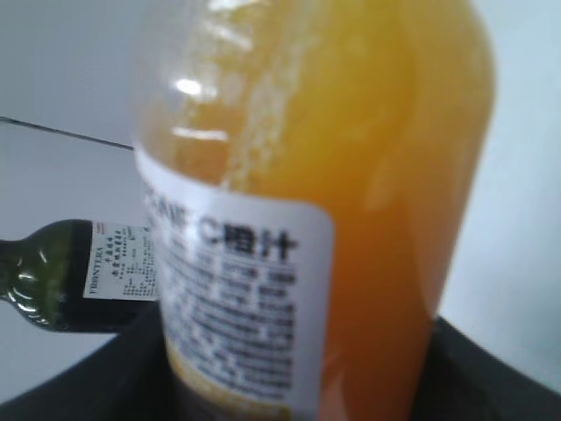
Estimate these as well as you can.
Does the point at (38, 235) or the point at (498, 353) sit farther from the camera?
Farther: the point at (38, 235)
What's the distance to the point at (529, 370) from the camera position?
About 14.7 centimeters from the camera.
Can you measure the point at (104, 383) to the point at (38, 235)?
About 16.8 centimeters apart.
From where the camera stands, is the point at (104, 383) or the point at (546, 60) closer?
That's the point at (104, 383).
